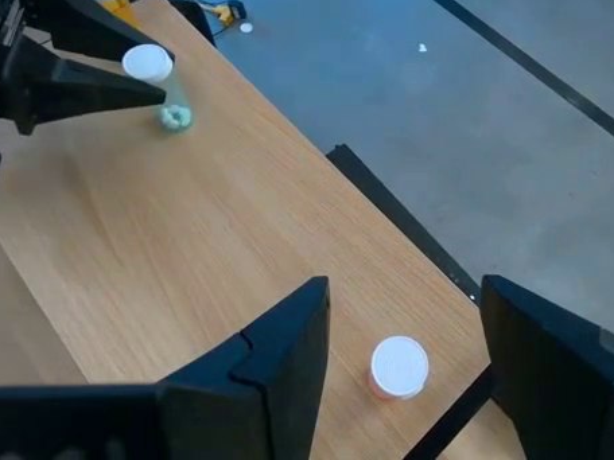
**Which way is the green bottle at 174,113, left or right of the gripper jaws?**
left

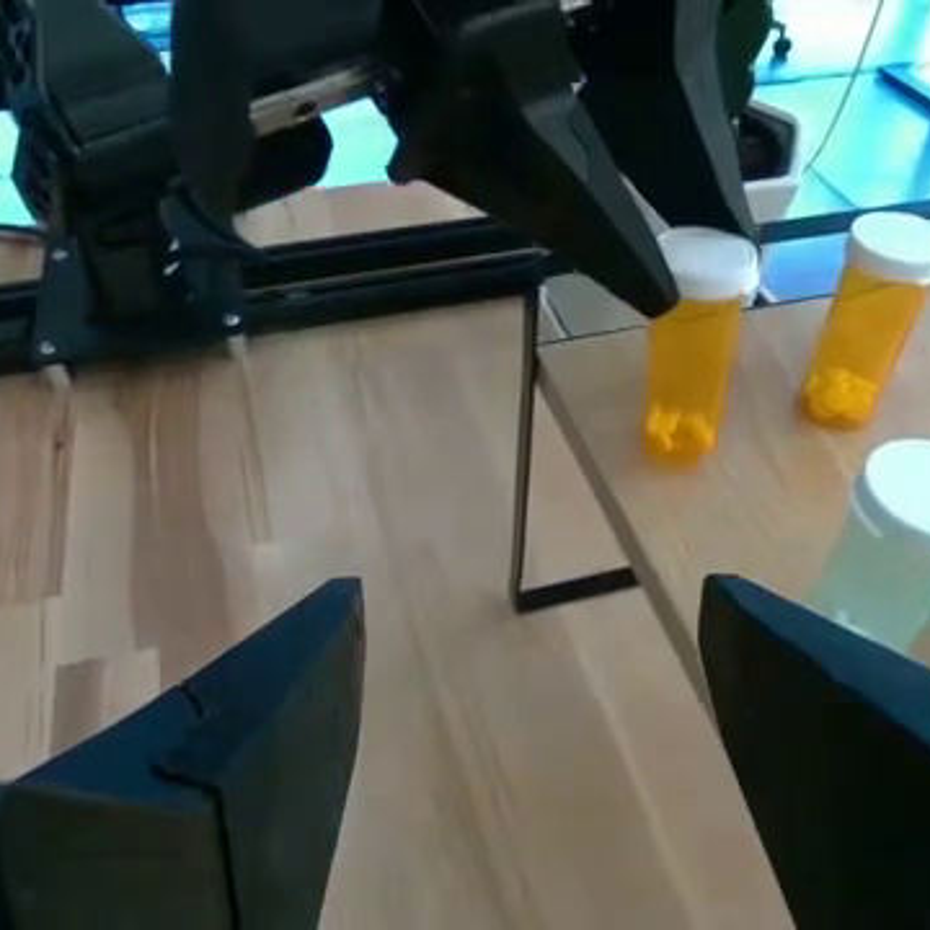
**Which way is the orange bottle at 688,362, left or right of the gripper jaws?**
right

